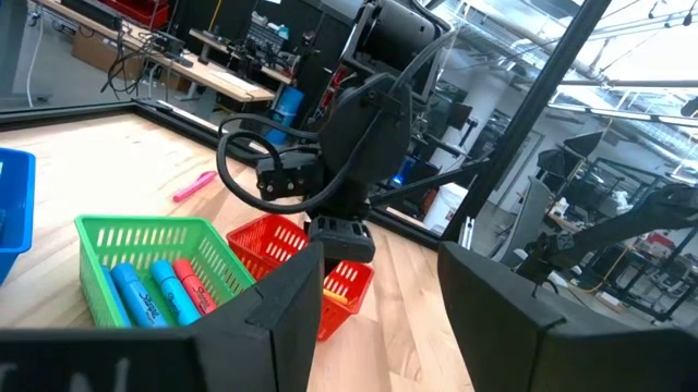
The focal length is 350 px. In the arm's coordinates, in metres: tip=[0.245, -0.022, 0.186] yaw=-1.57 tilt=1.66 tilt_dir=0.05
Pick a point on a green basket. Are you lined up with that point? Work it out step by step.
Green basket: pixel (136, 240)
Going straight down, the gripper lands: below the picture
Error right in the picture ≈ -0.148 m
Error up in the picture ≈ 0.194 m
Picture right, in the arm's axes = (cos(yaw), sin(yaw)) = (cos(-1.57), sin(-1.57)) = (0.001, -1.000)
Picture up, in the arm's axes = (-sin(yaw), cos(yaw)) = (1.000, 0.001)
Move = error right · picture right + error up · picture up = -0.148 · (0.001, -1.000) + 0.194 · (1.000, 0.001) = (0.194, 0.148) m
New position = tip + move = (0.245, -0.022) + (0.194, 0.148) = (0.439, 0.126) m
Length of the move = √(0.194² + 0.148²) = 0.244 m
Lined up (within 0.02 m)? 0.244 ≥ 0.02, so no
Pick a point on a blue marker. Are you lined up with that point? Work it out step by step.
Blue marker: pixel (178, 298)
Going straight down, the gripper lands: below the picture
Error right in the picture ≈ -0.088 m
Error up in the picture ≈ 0.166 m
Picture right, in the arm's axes = (cos(yaw), sin(yaw)) = (cos(-1.57), sin(-1.57)) = (0.001, -1.000)
Picture up, in the arm's axes = (-sin(yaw), cos(yaw)) = (1.000, 0.001)
Move = error right · picture right + error up · picture up = -0.088 · (0.001, -1.000) + 0.166 · (1.000, 0.001) = (0.166, 0.088) m
New position = tip + move = (0.245, -0.022) + (0.166, 0.088) = (0.411, 0.066) m
Length of the move = √(0.166² + 0.088²) = 0.188 m
Lined up (within 0.02 m)? 0.188 ≥ 0.02, so no
